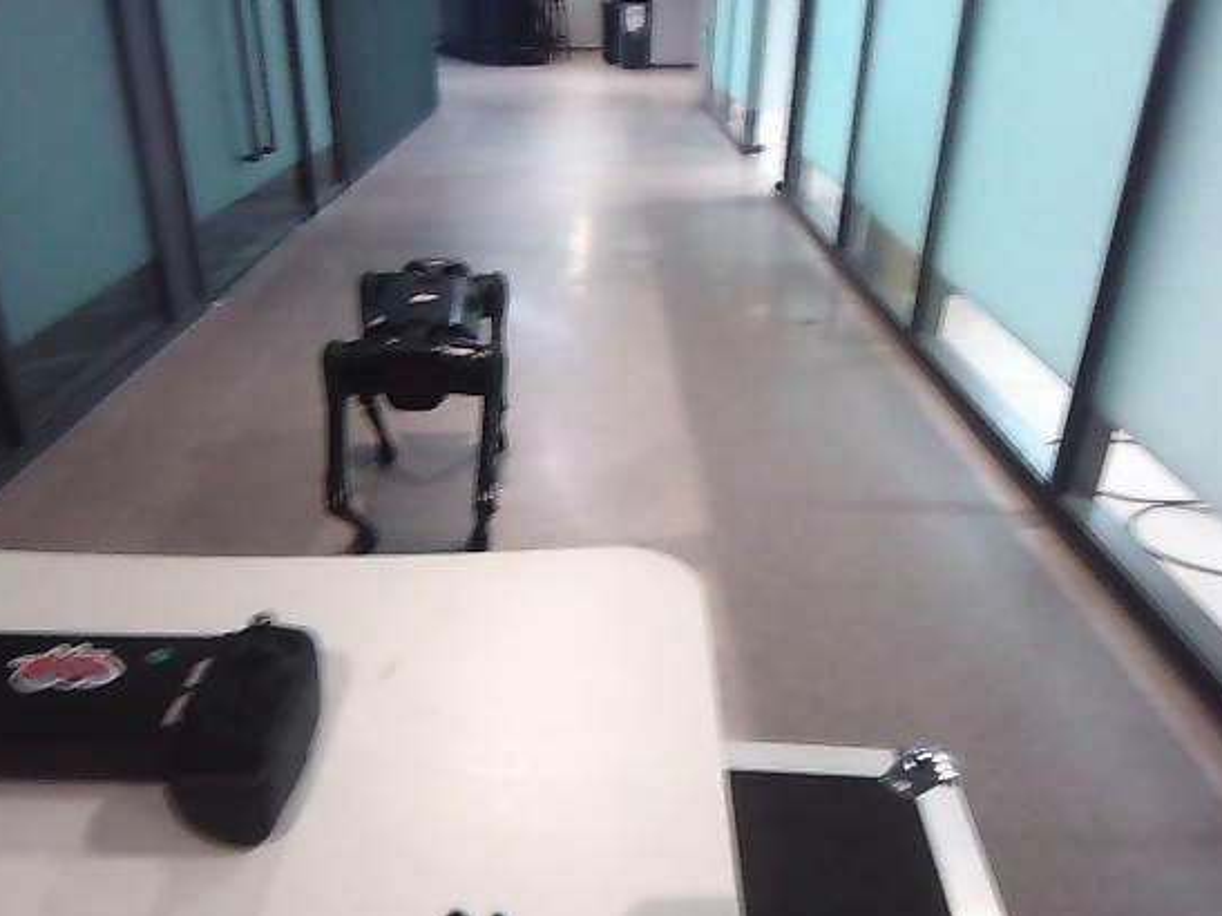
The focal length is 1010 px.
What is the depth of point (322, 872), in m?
0.39
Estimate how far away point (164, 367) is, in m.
2.89
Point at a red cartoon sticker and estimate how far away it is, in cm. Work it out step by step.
Pixel: (68, 669)
Opposite edges: (10, 669), (123, 664)
Size in pixels = √((123 − 10)² + (669 − 664)²) = 113 px
Physical size ≈ 4.8 cm
Distance = focal length × physical size / size in pixels = 1010 × 4.8 / 113 = 42.9 cm
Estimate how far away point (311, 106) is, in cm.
445.3
